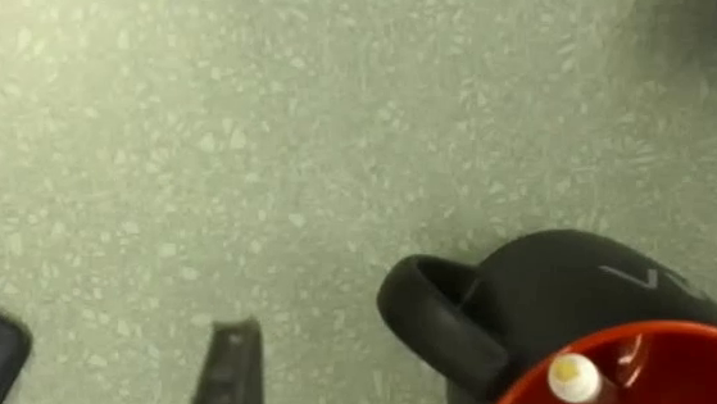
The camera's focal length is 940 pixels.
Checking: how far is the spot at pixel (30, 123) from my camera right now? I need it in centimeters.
About 28.1 cm.
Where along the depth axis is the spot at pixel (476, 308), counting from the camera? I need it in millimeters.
About 269 mm.
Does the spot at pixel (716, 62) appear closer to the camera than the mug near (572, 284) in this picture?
No.
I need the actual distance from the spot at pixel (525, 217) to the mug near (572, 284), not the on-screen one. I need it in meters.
About 0.059 m.
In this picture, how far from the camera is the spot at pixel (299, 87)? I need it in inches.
About 11.1 in.
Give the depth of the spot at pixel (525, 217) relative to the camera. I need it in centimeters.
About 30.2 cm.
